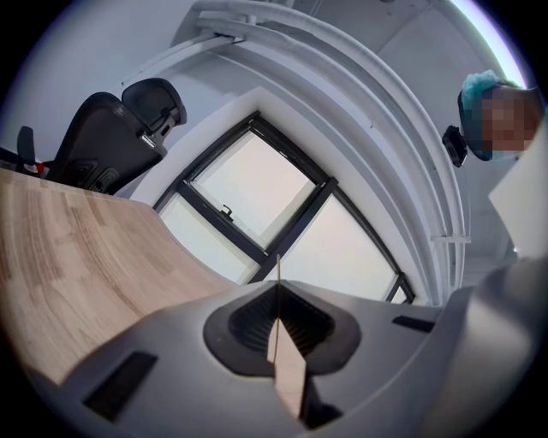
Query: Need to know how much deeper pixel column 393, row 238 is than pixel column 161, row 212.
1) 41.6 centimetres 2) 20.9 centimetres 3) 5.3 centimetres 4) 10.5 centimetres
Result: 2
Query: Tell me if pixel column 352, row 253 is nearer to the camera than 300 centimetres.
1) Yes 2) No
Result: 1
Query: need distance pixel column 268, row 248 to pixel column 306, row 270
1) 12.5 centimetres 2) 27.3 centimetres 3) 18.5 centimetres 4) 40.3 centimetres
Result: 4
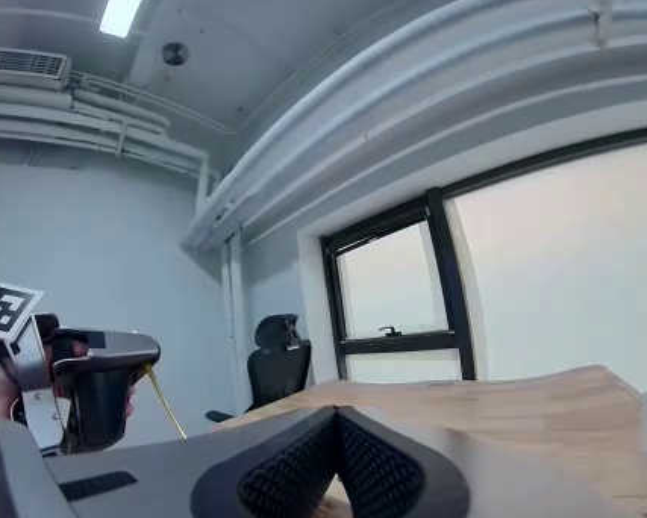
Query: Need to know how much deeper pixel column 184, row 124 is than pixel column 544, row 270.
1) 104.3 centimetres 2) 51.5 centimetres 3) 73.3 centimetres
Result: 1
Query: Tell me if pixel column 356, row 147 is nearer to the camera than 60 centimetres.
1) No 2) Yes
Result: 1
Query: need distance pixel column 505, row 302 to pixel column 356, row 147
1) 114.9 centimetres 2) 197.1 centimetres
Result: 1
